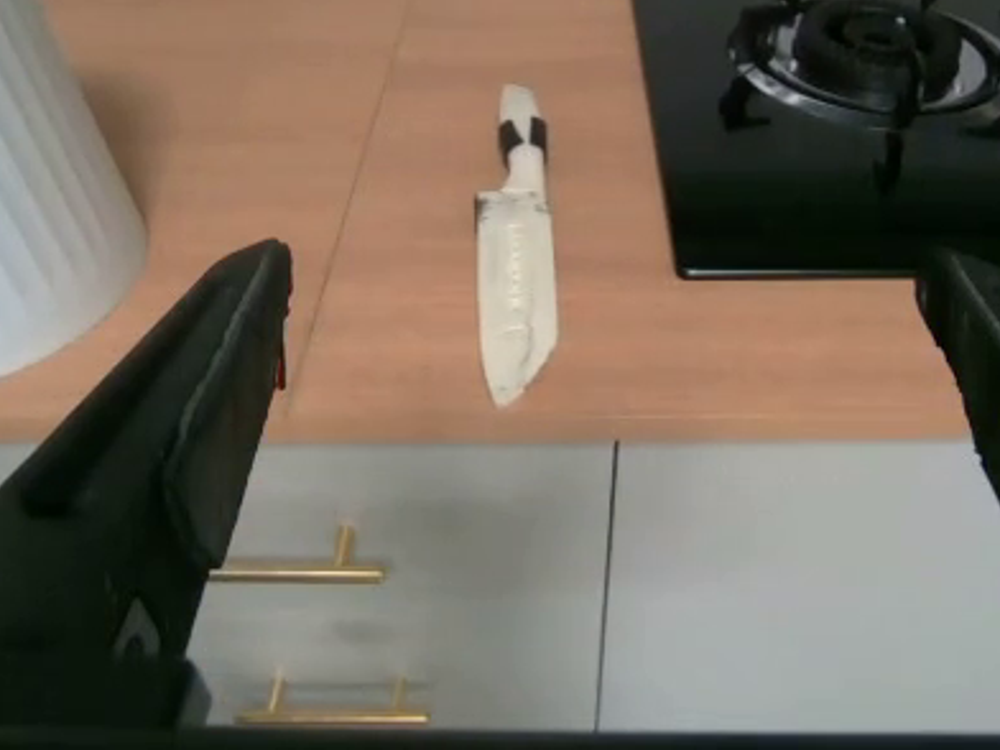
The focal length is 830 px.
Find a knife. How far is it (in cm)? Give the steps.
Location: (511, 210)
Endpoints: (478, 247), (552, 243)
Span in the image = sqrt((552 - 478)^2 + (247 - 243)^2) = 74 px
Real span: about 4.2 cm
Distance = focal length * real span / span in the image = 830 * 4.2 / 74 = 47.1 cm
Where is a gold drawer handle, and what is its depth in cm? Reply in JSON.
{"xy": [317, 570], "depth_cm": 48.9}
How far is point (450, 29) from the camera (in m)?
0.688
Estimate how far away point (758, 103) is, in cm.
59.9
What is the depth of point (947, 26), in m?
0.651
